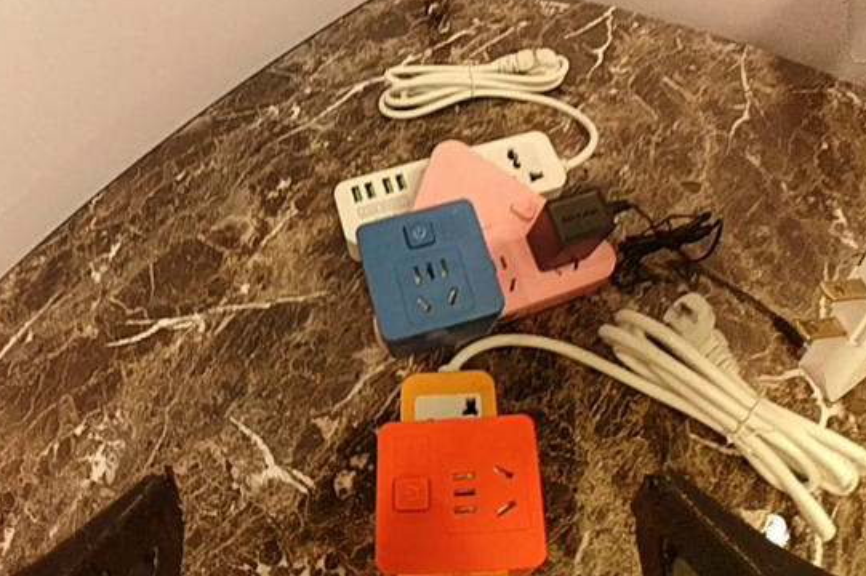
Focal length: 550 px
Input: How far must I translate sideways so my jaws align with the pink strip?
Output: right 58mm
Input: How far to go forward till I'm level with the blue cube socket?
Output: 160mm
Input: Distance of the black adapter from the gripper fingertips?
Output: 208mm
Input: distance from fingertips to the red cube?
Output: 97mm
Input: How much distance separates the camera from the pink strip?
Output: 329mm
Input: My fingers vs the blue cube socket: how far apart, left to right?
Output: right 8mm
